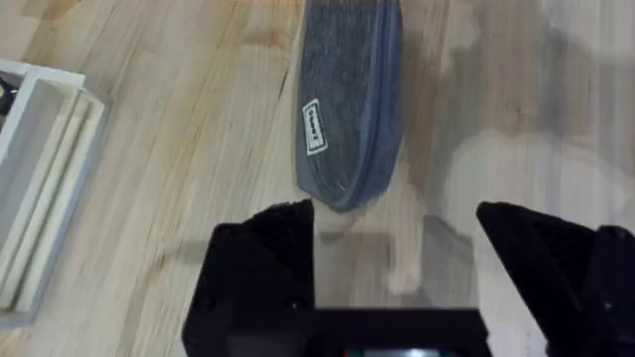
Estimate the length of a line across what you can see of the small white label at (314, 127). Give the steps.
Physical size ≈ 3.9 cm
Edges: (311, 101), (317, 153)
Size in the image = √((317 − 311)² + (153 − 101)²) = 52 px
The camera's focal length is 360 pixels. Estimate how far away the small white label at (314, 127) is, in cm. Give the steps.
Distance = focal length × physical size ÷ size in the image = 360 × 3.9 ÷ 52 = 27.0 cm
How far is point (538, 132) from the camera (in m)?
0.32
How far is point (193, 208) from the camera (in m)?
0.29
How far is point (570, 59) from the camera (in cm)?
33.7
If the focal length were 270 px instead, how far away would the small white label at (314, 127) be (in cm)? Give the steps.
Distance = focal length × physical size ÷ size in the image = 270 × 3.9 ÷ 52 = 20.2 cm
